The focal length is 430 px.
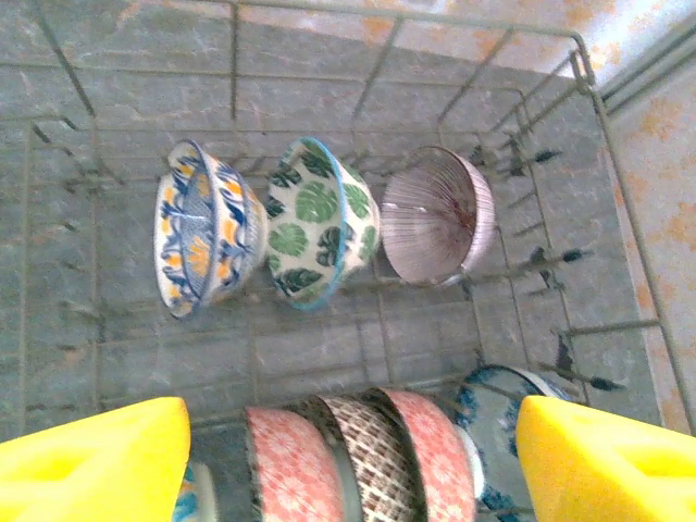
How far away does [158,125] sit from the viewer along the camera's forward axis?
0.389m

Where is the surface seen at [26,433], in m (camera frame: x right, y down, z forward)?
(-0.235, 0.127, 0.304)

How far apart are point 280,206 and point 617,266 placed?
1.290 ft

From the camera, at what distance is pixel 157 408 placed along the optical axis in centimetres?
8.3

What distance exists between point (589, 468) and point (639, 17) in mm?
573

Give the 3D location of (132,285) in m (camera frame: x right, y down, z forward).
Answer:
(-0.181, 0.023, 0.348)

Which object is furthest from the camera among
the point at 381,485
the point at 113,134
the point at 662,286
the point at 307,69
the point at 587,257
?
the point at 662,286

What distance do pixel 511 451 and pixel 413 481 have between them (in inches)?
5.20

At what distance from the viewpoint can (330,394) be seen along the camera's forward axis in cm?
36.6

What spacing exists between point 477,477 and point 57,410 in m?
0.302

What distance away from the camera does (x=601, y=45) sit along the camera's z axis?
1.656 ft

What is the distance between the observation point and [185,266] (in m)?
0.331

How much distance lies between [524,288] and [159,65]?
1.405ft

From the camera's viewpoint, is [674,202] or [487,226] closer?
[487,226]

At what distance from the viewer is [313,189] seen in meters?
0.347

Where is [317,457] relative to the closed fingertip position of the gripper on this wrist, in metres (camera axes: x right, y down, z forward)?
(-0.020, 0.073, 0.136)

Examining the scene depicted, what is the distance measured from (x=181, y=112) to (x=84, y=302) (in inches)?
7.52

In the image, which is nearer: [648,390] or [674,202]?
[648,390]

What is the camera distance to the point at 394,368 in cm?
38.4

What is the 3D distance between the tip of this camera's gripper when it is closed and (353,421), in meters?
0.179

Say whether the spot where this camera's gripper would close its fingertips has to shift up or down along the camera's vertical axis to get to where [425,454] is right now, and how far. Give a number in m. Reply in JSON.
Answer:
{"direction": "down", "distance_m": 0.075}

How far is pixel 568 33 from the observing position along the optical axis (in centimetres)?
32.2

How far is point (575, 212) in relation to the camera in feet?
1.617

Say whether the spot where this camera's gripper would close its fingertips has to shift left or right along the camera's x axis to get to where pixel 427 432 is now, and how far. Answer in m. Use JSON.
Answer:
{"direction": "right", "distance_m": 0.044}

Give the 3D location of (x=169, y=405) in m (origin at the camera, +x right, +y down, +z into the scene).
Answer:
(-0.037, 0.030, 0.085)

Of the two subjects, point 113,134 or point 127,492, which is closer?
point 127,492

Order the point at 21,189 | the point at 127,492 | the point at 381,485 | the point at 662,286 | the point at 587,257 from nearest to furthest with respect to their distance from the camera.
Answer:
1. the point at 127,492
2. the point at 381,485
3. the point at 21,189
4. the point at 587,257
5. the point at 662,286
